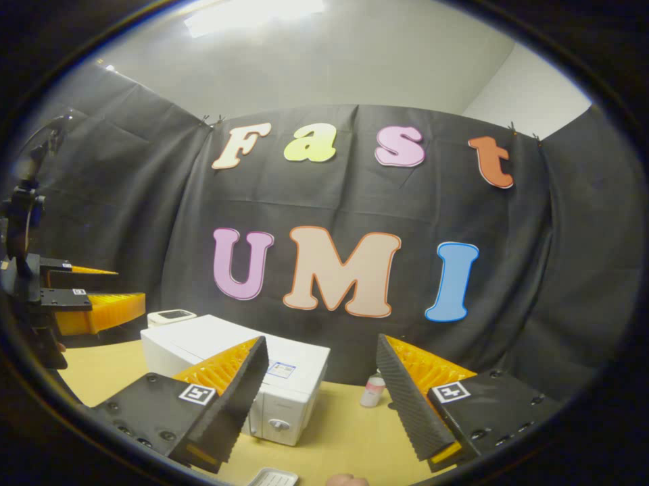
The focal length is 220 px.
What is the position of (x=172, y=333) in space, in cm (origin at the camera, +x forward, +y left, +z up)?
(38.3, 36.9, -24.7)

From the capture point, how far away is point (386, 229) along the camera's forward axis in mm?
669

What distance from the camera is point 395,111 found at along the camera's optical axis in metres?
0.738

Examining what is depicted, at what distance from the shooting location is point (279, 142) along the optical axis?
82.6 cm

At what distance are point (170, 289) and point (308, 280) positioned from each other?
2.309 feet

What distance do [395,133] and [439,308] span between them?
740mm

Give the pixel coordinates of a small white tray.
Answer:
(274, 478)

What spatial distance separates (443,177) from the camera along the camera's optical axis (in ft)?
2.121

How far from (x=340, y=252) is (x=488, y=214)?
0.550 m

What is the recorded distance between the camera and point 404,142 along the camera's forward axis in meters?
0.702

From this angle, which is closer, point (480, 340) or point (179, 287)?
point (480, 340)

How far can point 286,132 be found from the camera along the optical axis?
83.1 cm

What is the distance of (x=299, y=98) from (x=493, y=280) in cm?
185.0

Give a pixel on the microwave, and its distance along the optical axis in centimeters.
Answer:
(207, 338), 42.9 centimeters

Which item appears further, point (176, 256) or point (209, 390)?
point (176, 256)

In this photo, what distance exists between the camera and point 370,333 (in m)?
0.633

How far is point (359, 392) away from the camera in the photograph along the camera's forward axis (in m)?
0.588

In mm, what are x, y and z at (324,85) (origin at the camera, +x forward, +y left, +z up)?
(1252, -5, 1390)
